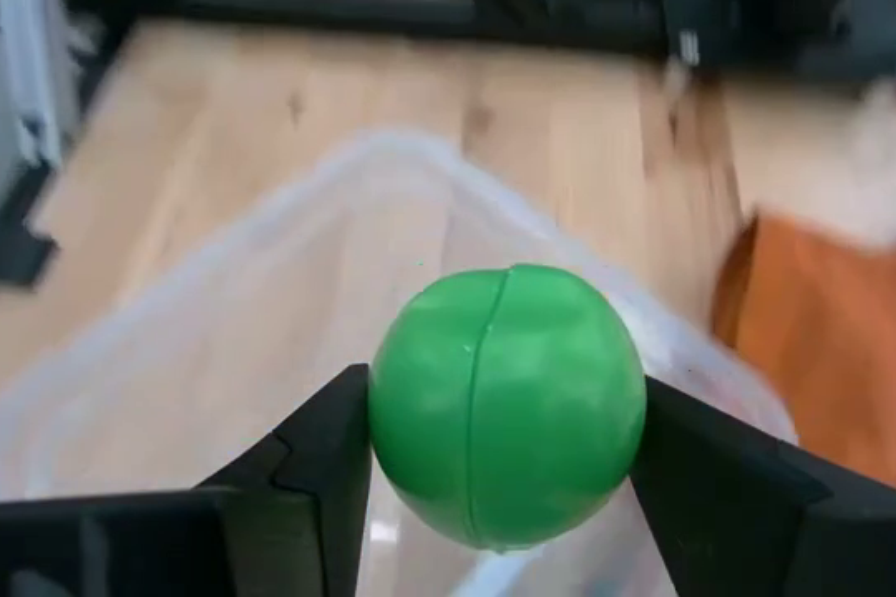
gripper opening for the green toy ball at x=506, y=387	4 centimetres
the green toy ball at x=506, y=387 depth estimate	8 centimetres
